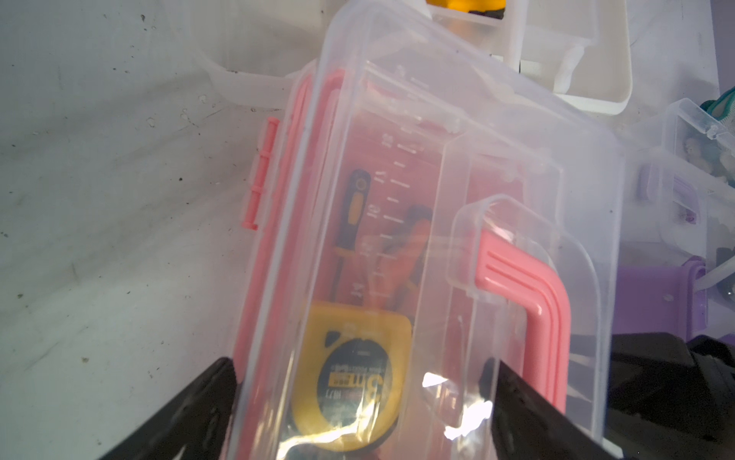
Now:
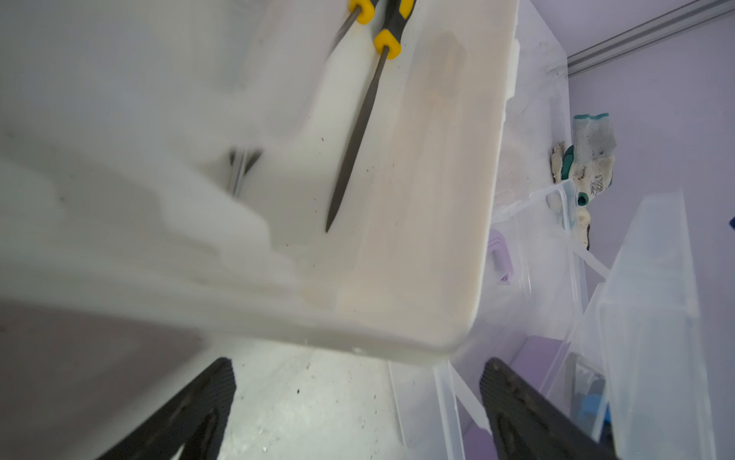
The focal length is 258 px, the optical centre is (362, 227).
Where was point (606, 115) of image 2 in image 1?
out of view
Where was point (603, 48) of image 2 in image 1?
out of view
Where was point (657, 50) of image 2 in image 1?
out of view
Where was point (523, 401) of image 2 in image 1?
on the gripper
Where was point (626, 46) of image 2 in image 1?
out of view
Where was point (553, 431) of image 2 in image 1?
on the gripper
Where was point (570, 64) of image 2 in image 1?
out of view
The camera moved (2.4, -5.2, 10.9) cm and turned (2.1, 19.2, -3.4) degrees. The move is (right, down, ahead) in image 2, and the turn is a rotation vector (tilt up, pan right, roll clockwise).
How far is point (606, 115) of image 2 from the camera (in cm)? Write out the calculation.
Same point in image 1: out of view, so can't triangulate
Depth ≈ 40.5 cm
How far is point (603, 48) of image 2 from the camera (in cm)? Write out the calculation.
Same point in image 1: out of view, so can't triangulate
Depth ≈ 50.6 cm
